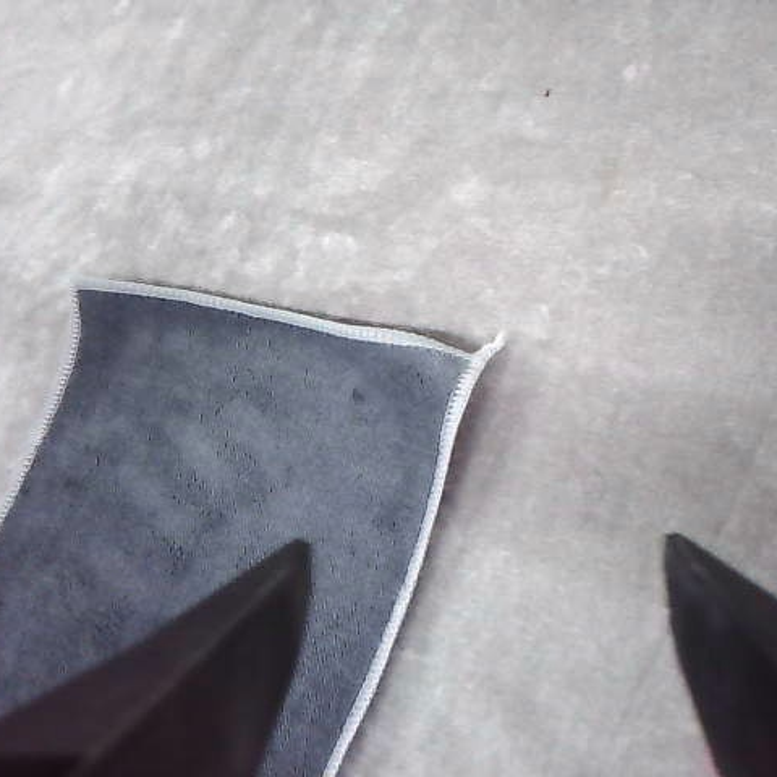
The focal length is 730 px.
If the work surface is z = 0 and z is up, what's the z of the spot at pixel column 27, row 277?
0.0 centimeters
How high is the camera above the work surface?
24.9 centimeters
